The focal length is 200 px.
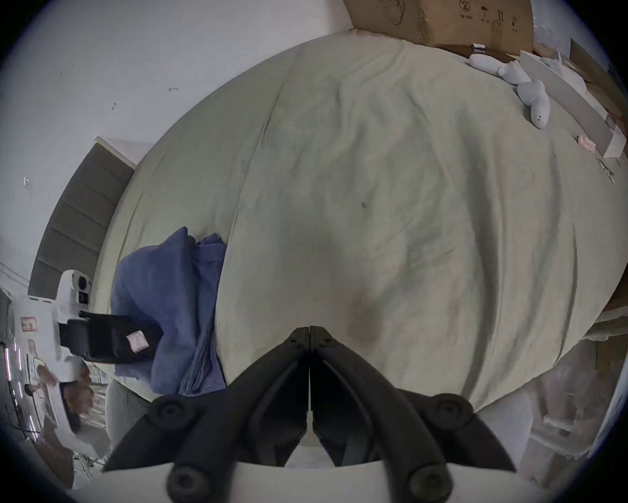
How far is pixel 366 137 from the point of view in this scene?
0.189m

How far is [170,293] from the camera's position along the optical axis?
0.159 metres

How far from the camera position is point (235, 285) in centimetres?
17.9

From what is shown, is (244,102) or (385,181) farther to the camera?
(244,102)

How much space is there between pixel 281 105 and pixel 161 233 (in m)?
0.311

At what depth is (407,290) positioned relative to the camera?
0.415 feet

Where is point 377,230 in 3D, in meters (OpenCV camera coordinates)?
(0.049, -0.016, 0.150)

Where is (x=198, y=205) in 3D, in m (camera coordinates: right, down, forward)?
(-0.171, -0.069, 0.259)

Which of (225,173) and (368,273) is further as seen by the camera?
(225,173)

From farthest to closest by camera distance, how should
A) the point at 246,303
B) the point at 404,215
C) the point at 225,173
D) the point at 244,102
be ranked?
the point at 244,102
the point at 225,173
the point at 246,303
the point at 404,215

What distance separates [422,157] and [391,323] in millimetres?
149

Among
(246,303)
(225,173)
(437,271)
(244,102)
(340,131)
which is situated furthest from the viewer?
(244,102)

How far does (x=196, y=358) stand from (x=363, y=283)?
0.158 metres

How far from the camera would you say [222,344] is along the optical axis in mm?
161

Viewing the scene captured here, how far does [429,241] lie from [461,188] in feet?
0.195

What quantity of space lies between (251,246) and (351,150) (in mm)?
142

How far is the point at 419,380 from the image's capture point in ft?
0.332

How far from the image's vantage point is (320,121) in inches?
9.01

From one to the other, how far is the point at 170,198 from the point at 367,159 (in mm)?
367

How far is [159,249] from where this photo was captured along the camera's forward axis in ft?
0.542

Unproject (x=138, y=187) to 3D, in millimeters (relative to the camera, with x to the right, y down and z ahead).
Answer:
(-645, -233, 522)

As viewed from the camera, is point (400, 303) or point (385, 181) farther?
point (385, 181)

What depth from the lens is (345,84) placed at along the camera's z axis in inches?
9.92
